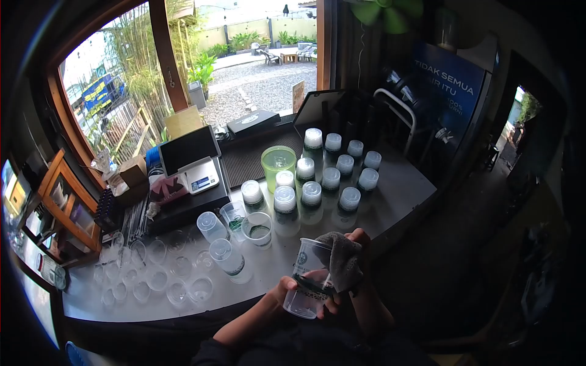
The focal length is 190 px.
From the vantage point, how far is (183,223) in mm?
591

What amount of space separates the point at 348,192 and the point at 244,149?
59.0 centimetres

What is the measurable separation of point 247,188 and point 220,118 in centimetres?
355.6

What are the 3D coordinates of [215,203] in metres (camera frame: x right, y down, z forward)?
(-0.261, 0.089, 0.608)

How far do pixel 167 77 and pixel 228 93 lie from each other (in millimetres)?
4386

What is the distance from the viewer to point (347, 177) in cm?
68.8

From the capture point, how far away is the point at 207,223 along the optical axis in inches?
17.13

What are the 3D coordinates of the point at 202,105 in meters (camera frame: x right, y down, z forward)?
(-2.219, -1.804, 4.058)

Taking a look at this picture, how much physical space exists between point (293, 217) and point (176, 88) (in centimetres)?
75.4

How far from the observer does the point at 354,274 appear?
0.654 ft

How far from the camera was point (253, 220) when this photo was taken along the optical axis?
0.611 metres

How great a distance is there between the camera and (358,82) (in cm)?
87.5

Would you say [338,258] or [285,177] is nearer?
[338,258]

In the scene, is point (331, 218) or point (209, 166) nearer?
point (331, 218)

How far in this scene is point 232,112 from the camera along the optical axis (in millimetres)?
3707

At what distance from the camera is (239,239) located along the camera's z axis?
0.570 metres

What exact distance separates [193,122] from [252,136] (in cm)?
33.8

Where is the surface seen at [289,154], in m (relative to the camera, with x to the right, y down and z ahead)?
(-0.007, -0.095, 0.744)

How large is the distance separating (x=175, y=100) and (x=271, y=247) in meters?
0.760

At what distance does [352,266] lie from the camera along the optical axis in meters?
0.204
